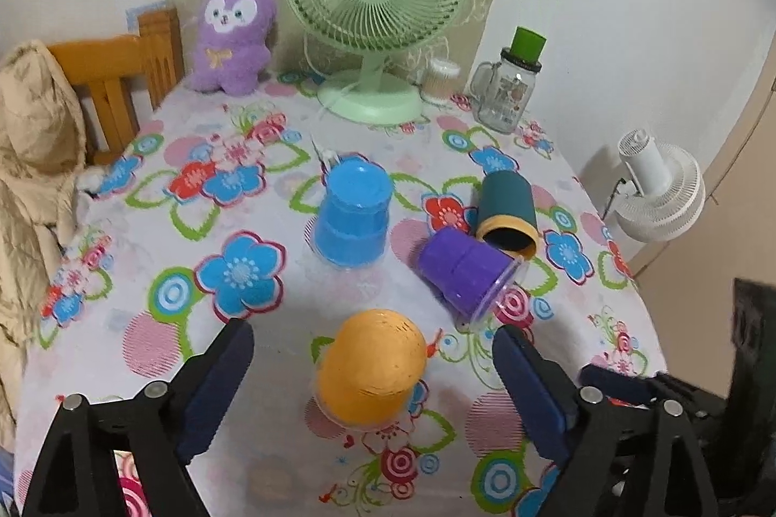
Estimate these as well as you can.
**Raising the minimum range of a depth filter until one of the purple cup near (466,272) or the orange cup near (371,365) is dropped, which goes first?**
the orange cup

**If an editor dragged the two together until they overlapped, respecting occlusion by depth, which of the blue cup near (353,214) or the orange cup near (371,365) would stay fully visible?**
the orange cup

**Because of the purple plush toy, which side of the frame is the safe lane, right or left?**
right

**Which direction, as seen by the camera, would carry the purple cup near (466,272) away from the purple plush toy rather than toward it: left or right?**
right

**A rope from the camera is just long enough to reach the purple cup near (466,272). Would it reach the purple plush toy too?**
no

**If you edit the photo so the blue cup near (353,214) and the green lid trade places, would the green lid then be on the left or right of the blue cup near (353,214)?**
left

